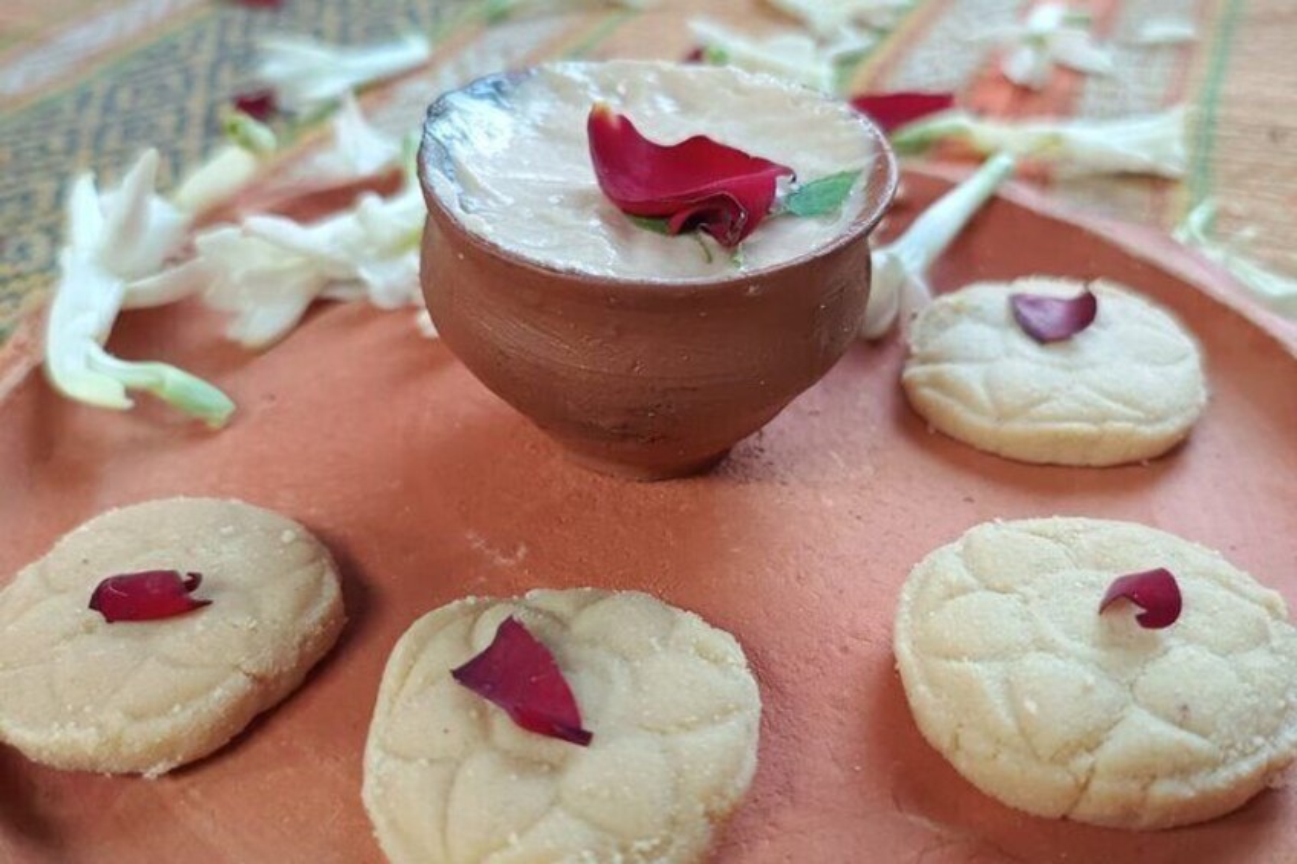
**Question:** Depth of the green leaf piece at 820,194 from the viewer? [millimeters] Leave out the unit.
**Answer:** 281

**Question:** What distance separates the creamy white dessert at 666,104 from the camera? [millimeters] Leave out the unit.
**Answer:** 309

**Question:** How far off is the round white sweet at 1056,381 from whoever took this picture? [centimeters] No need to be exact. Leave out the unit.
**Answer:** 31

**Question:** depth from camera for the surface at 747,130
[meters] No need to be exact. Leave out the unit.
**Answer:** 0.30

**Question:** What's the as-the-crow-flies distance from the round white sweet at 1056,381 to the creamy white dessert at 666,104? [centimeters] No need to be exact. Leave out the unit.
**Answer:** 8

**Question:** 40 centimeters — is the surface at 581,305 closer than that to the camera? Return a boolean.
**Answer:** True

